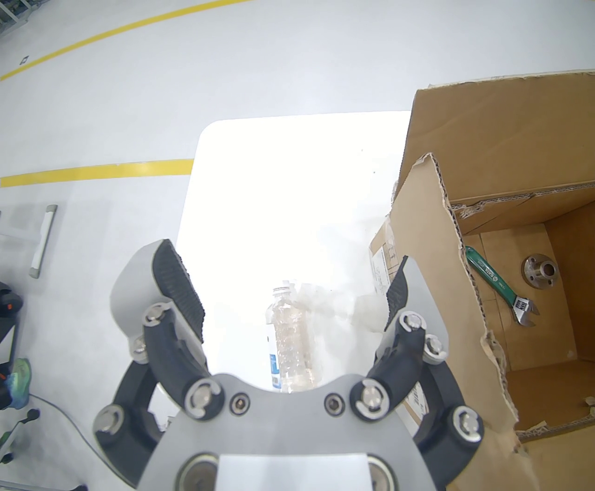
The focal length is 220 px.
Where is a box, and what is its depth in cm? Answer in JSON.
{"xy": [499, 166], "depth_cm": 19.8}
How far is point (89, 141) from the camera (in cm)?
143.7
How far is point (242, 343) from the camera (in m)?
0.392
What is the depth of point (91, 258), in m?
1.222
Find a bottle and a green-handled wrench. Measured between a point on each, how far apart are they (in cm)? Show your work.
Bottle: pixel (286, 314), depth ~ 39.0 cm
Green-handled wrench: pixel (521, 306), depth ~ 32.5 cm
Gap in the image plane ~ 37.4 cm
Depth gap = 39.0 - 32.5 = 6.5 cm
Total distance = sqrt(gap in the image plane**2 + depth gap**2) = sqrt(37.4**2 + 6.5**2) = 38.0 cm
